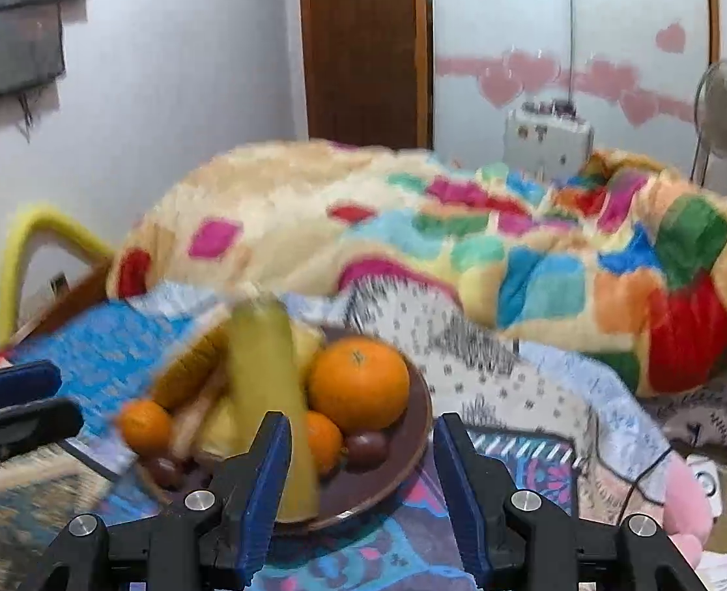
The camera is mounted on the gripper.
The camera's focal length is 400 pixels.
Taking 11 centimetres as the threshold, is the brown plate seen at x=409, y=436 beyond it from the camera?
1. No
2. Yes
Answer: 2.
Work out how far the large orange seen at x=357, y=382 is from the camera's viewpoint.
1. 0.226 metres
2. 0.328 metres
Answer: 1.
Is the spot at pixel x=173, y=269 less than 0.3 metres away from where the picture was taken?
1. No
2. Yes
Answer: 1.
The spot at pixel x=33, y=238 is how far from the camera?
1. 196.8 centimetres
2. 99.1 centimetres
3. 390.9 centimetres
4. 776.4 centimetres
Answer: 2.
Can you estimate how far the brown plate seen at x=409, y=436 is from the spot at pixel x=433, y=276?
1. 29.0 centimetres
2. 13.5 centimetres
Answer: 1.
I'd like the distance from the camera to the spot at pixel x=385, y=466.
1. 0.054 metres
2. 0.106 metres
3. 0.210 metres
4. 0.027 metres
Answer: 3.
